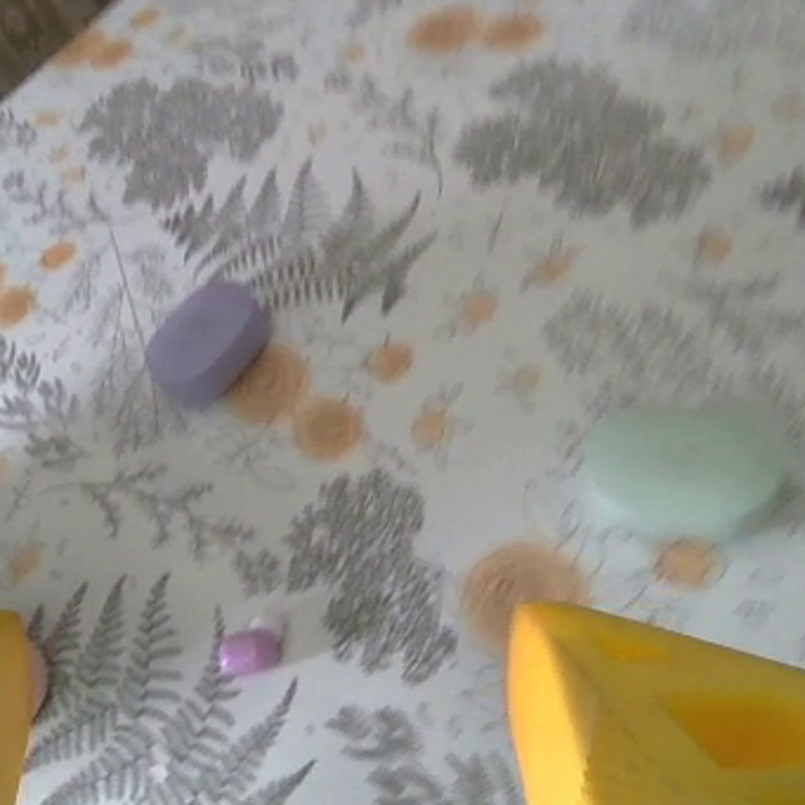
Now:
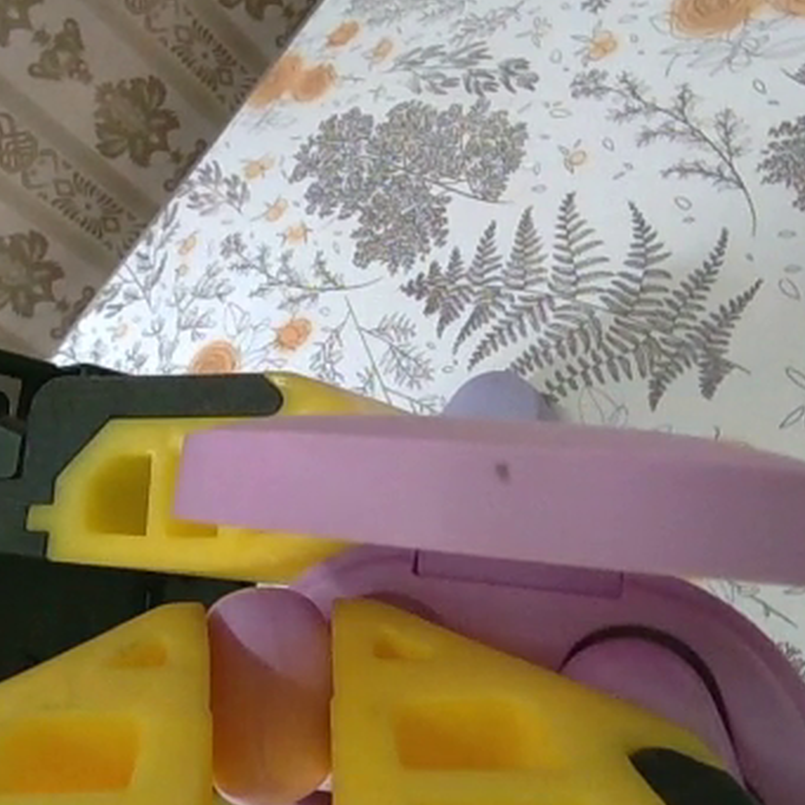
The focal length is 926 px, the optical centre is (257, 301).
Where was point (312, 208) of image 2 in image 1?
[93, 155]
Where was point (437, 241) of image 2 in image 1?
[196, 188]
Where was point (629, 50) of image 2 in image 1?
[372, 58]
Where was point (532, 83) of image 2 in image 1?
[294, 74]
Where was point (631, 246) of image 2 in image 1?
[348, 199]
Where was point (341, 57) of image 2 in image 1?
[139, 37]
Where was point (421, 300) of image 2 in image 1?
[174, 233]
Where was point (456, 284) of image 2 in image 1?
[206, 221]
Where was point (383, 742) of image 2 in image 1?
on the gripper
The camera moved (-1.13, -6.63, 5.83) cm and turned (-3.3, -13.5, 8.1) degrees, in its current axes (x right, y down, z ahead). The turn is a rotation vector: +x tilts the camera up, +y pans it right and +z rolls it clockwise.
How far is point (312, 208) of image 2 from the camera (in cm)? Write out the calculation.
Match in image 1: (93, 155)
Lens distortion: small
Without the rotation = (93, 155) rotated by (3.3, 13.5, -8.1) degrees = (289, 112)
Shift in y = 112 - 208 = -96 px
Pixels from centre = 112 - 301 = -189 px
Depth = (focal length * move down - pixels from centre * move ahead) / shift = (926 * (-6.63) - (-189) * 5.83) / (-96) = (-6139.38 - (-1101.87)) / (-96) = -5037.51 / (-96) = 52.5 cm
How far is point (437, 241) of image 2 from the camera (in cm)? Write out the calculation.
Match in image 1: (196, 188)
Lens distortion: small
Without the rotation = (196, 188) rotated by (3.3, 13.5, -8.1) degrees = (396, 126)
Shift in y = 126 - 241 = -115 px
Pixels from centre = 126 - 301 = -175 px
Depth = (focal length * move down - pixels from centre * move ahead) / shift = (926 * (-6.63) - (-175) * 5.83) / (-115) = (-6139.38 - (-1020.25)) / (-115) = -5119.13 / (-115) = 44.5 cm
